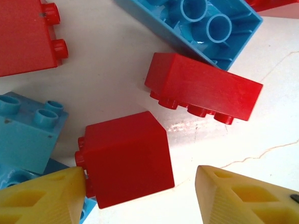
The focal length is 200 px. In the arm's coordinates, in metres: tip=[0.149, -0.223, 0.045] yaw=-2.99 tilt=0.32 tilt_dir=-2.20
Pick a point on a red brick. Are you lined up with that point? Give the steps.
Red brick: pixel (9, 33)
Going straight down, the gripper lands at: (139, 176)
Gap right in the image ≈ -0.052 m
Gap up in the image ≈ 0.066 m
Image right, in the arm's axes = (cos(yaw), sin(yaw)) = (cos(-2.99), sin(-2.99)) = (-0.989, -0.151)
Image up, in the arm's axes = (-sin(yaw), cos(yaw)) = (0.151, -0.989)
Move = gap right * image right + gap up * image up = -0.052 * (-0.989, -0.151) + 0.066 * (0.151, -0.989) = (0.061, -0.057) m
Target = tip + move = (0.149, -0.223) + (0.061, -0.057) = (0.210, -0.280) m
Distance to move = sqrt(0.061^2 + (-0.057)^2) = 0.083 m
Lined up (within 0.02 m)? 0.083 >= 0.02, so no
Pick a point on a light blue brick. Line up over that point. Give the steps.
Light blue brick: pixel (14, 132)
Going straight down, the gripper lands at: (139, 176)
Gap right in the image ≈ -0.050 m
Gap up in the image ≈ 0.027 m
Image right, in the arm's axes = (cos(yaw), sin(yaw)) = (cos(-2.99), sin(-2.99)) = (-0.989, -0.151)
Image up, in the arm's axes = (-sin(yaw), cos(yaw)) = (0.151, -0.989)
Move = gap right * image right + gap up * image up = -0.050 * (-0.989, -0.151) + 0.027 * (0.151, -0.989) = (0.054, -0.019) m
Target = tip + move = (0.149, -0.223) + (0.054, -0.019) = (0.203, -0.242) m
Distance to move = sqrt(0.054^2 + (-0.019)^2) = 0.057 m
Lined up already (within 0.02 m)? 0.057 >= 0.02, so no
